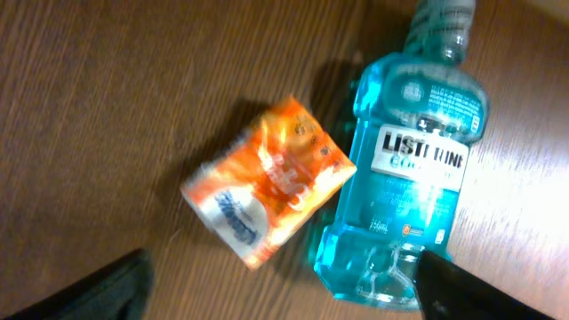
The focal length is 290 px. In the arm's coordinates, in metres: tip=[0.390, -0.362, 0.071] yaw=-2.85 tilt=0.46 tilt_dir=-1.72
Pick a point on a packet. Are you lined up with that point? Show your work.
Packet: pixel (255, 192)
Where the gripper would land: (260, 225)
Offset right in the picture ≈ -0.003 m
Offset up in the picture ≈ 0.018 m
Picture right, in the arm's axes = (cos(yaw), sin(yaw)) = (cos(-2.85), sin(-2.85)) = (-0.958, -0.287)
Picture up, in the arm's axes = (-sin(yaw), cos(yaw)) = (0.287, -0.958)
Move = offset right × picture right + offset up × picture up = -0.003 × (-0.958, -0.287) + 0.018 × (0.287, -0.958) = (0.008, -0.016) m
Target = tip + move = (0.390, -0.362) + (0.008, -0.016) = (0.398, -0.378) m
Length of the move = √(0.008² + (-0.016)²) = 0.018 m
Lined up (within 0.02 m)? 0.018 < 0.02, so yes
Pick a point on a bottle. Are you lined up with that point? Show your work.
Bottle: pixel (421, 105)
Where the gripper would land: (260, 225)
Offset right in the picture ≈ 0.081 m
Offset up in the picture ≈ 0.062 m
Picture right, in the arm's axes = (cos(yaw), sin(yaw)) = (cos(-2.85), sin(-2.85)) = (-0.958, -0.287)
Picture up, in the arm's axes = (-sin(yaw), cos(yaw)) = (0.287, -0.958)
Move = offset right × picture right + offset up × picture up = 0.081 × (-0.958, -0.287) + 0.062 × (0.287, -0.958) = (-0.060, -0.083) m
Target = tip + move = (0.390, -0.362) + (-0.060, -0.083) = (0.330, -0.445) m
Length of the move = √((-0.060)² + (-0.083)²) = 0.102 m
Lined up (within 0.02 m)? 0.102 ≥ 0.02, so no
